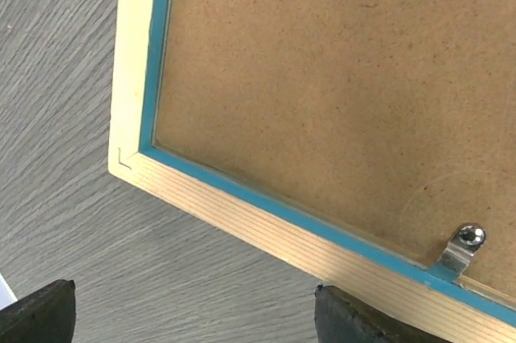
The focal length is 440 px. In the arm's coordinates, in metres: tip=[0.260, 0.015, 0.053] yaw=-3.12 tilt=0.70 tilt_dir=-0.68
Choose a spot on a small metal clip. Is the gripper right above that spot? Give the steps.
Small metal clip: pixel (468, 239)
Where the gripper would land: (251, 245)
Gap right in the picture ≈ 0.074 m
Gap up in the picture ≈ 0.022 m
Picture right, in the arm's axes = (cos(yaw), sin(yaw)) = (cos(-3.12), sin(-3.12)) = (-1.000, -0.022)
Picture up, in the arm's axes = (-sin(yaw), cos(yaw)) = (0.022, -1.000)
Move = gap right · picture right + gap up · picture up = 0.074 · (-1.000, -0.022) + 0.022 · (0.022, -1.000) = (-0.074, -0.024) m
Goal = tip + move = (0.260, 0.015) + (-0.074, -0.024) = (0.186, -0.009) m
Distance to move = √((-0.074)² + (-0.024)²) = 0.078 m
Lined up (within 0.02 m)? 0.078 ≥ 0.02, so no
